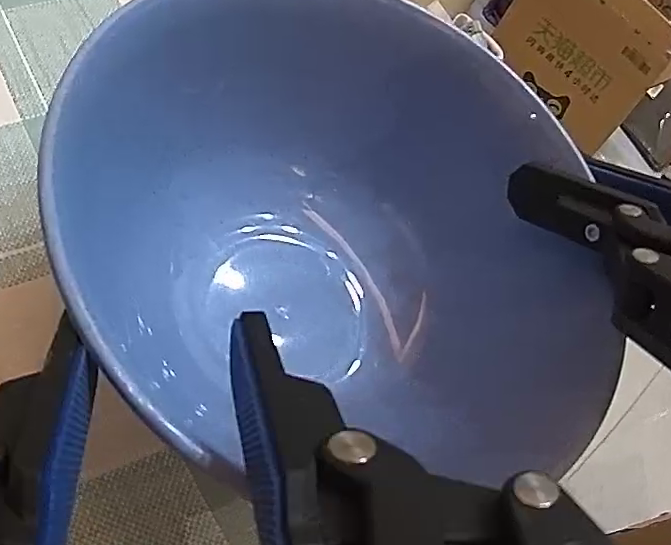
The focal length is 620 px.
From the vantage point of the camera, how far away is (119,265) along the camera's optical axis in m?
0.160

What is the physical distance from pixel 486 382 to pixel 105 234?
130 mm

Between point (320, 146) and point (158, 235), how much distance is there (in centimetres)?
7.4

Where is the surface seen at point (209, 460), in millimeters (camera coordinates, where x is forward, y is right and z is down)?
(117, -23, 38)

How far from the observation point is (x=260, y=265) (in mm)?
220

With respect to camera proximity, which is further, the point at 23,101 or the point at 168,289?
the point at 23,101

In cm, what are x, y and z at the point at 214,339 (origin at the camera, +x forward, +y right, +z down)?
(19.7, -3.9, 2.2)

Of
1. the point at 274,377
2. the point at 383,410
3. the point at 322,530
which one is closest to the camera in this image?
the point at 322,530

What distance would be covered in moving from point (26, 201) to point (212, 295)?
0.106 meters

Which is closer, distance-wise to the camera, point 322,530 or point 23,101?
point 322,530

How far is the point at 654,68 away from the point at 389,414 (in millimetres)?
1353

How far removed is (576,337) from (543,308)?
1.8cm

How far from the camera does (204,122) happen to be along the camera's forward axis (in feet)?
0.654

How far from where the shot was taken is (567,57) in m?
1.342

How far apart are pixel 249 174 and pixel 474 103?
0.089m

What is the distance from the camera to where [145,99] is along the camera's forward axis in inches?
6.84

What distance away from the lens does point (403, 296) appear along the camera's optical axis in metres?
0.230

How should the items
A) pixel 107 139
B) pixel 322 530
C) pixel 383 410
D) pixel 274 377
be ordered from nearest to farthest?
pixel 322 530, pixel 274 377, pixel 107 139, pixel 383 410

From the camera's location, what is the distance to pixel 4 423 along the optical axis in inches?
3.51

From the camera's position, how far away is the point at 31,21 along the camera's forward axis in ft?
0.951

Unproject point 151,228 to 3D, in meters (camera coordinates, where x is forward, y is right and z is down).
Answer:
(0.185, -0.057, -0.013)

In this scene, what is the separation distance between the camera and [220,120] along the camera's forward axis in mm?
204
